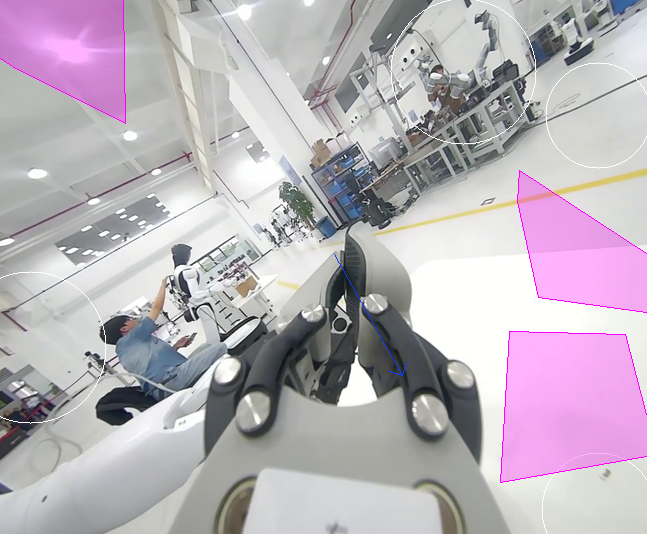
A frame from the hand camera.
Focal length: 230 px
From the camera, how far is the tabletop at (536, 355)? 0.34 m
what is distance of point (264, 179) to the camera 6.98 m
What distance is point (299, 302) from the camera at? 0.10 m
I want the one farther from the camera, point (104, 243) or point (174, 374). point (104, 243)
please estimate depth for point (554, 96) 3.35 m
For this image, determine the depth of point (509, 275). 0.49 m
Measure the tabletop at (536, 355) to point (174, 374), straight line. 2.49 m
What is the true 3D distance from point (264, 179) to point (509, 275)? 7.36 m
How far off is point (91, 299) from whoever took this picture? 5.83 m
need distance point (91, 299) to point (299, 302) 7.77 m
